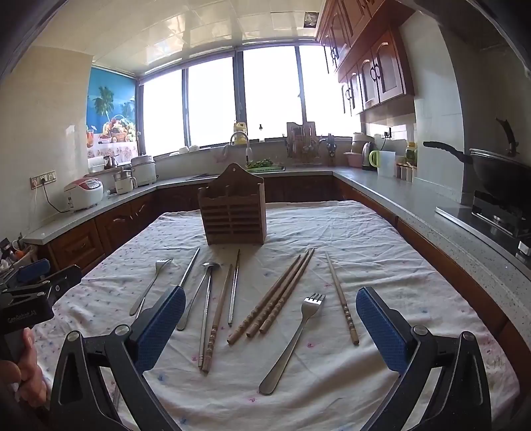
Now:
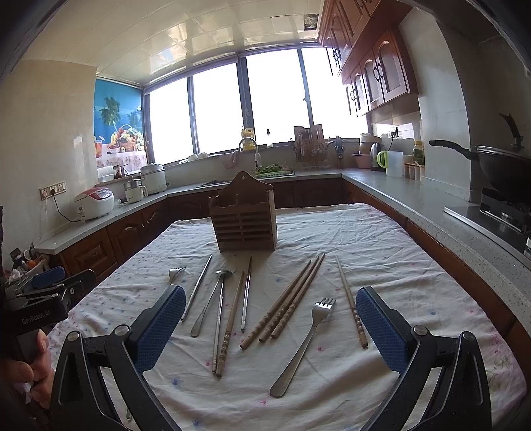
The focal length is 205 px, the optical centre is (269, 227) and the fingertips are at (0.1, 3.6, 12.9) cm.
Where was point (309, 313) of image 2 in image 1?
[298, 308]
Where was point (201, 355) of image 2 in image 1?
[188, 350]
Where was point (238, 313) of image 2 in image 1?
[225, 307]
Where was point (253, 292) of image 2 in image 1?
[241, 286]
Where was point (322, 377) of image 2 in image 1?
[313, 374]
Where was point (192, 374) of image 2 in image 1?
[178, 370]
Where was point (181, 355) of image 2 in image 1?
[167, 349]
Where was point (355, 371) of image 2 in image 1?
[347, 368]
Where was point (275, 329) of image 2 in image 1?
[263, 323]
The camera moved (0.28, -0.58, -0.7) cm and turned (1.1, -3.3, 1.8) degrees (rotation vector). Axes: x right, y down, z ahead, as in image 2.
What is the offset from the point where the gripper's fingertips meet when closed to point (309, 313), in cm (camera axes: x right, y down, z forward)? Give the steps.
Match in image 1: (298, 308)
Lens distortion: small
Without the rotation = (298, 308) rotated by (-1.1, 3.3, -1.8) degrees = (313, 312)
Parallax in x = 313 - 309 = 4 px, too small to triangulate
Depth by eye: about 27.0 cm
Right of the camera: about 5.6 cm
Down from the camera: about 12.2 cm
Offset = (right, down, depth) - fingertips = (5.6, 12.2, 27.0) - (0.1, 3.6, 12.9) = (5.5, 8.6, 14.1) cm
Between the fingers? no
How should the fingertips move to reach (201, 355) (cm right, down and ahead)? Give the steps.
Match in image 1: (188, 350)
Lens distortion: too large to triangulate
Depth by eye: about 21.1 cm
Right of the camera: about -8.5 cm
Down from the camera: about 16.1 cm
Offset = (right, down, depth) - fingertips = (-8.5, 16.1, 21.1) - (0.1, 3.6, 12.9) = (-8.6, 12.5, 8.2) cm
Between the fingers? no
